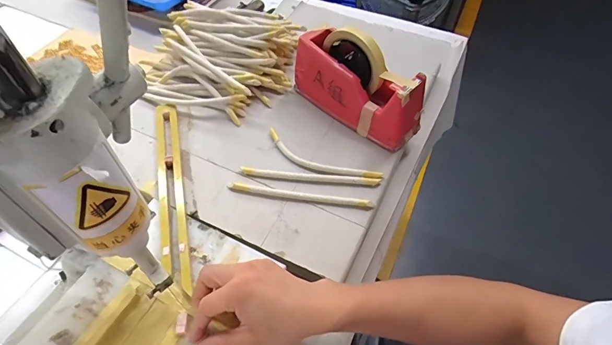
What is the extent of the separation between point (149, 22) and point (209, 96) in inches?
14.32

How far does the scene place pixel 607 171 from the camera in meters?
1.08

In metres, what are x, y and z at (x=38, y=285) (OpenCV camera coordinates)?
(-0.344, 0.146, 0.477)

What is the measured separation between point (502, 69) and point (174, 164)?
3.237ft

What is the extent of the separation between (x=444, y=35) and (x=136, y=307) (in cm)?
71.0

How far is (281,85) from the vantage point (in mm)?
595

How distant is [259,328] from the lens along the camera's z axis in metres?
0.34

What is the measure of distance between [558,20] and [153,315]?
0.77 metres

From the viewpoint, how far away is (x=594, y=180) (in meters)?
1.10

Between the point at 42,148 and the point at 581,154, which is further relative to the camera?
the point at 581,154

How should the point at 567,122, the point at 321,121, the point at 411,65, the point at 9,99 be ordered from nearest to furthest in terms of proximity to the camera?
1. the point at 9,99
2. the point at 321,121
3. the point at 411,65
4. the point at 567,122

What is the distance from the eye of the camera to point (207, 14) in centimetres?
61.4

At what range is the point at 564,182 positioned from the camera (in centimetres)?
116.7

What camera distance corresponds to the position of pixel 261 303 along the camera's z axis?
340 mm

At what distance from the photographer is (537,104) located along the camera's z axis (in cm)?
100.4

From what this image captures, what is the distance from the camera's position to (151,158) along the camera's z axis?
20.37 inches

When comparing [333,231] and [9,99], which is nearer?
[9,99]

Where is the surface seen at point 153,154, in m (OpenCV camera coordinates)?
(-0.215, -0.025, 0.521)

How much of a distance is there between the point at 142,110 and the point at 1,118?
0.41 meters

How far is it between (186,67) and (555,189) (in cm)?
116.0

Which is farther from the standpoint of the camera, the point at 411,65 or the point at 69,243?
the point at 411,65

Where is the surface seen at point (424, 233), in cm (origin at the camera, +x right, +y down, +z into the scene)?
(44.6, 23.1, 139.7)

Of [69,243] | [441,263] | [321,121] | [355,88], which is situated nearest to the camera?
[69,243]
